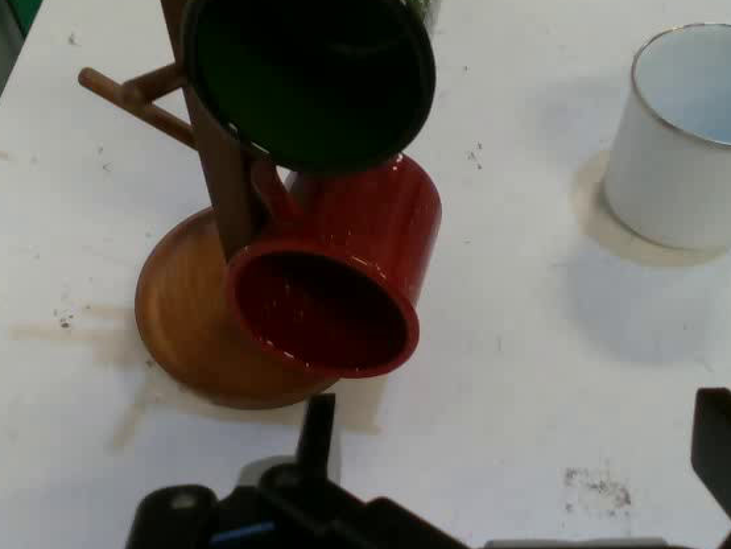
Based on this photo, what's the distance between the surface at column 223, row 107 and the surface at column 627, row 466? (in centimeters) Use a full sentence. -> The surface at column 627, row 466 lies at a distance from the surface at column 223, row 107 of about 28 cm.
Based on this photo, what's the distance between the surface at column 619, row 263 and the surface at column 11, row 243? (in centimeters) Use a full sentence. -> The surface at column 11, row 243 lies at a distance from the surface at column 619, row 263 of about 39 cm.
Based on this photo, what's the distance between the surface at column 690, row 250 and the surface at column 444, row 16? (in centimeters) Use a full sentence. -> The surface at column 444, row 16 lies at a distance from the surface at column 690, row 250 of about 28 cm.
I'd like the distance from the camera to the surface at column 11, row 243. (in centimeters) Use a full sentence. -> The distance from the camera to the surface at column 11, row 243 comes out to 53 cm.
